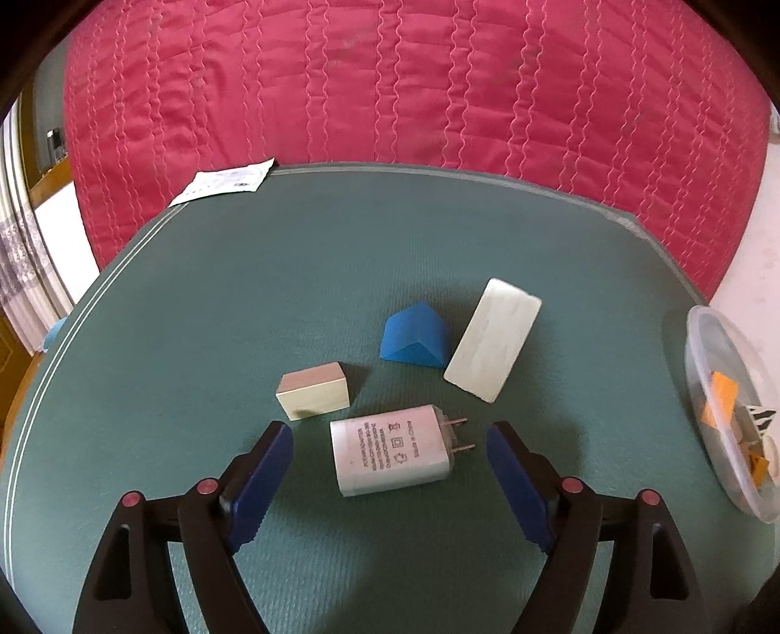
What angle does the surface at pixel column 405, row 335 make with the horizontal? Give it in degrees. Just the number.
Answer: 43
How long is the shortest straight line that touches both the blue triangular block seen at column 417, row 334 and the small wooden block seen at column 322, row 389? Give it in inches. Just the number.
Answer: 1
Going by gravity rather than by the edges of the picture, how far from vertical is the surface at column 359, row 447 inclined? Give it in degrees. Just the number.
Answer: 89
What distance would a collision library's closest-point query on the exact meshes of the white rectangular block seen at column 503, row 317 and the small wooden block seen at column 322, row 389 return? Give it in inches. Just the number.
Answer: 2
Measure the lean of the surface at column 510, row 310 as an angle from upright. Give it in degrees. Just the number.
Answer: 46
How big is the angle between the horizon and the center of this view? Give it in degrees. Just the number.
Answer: 45
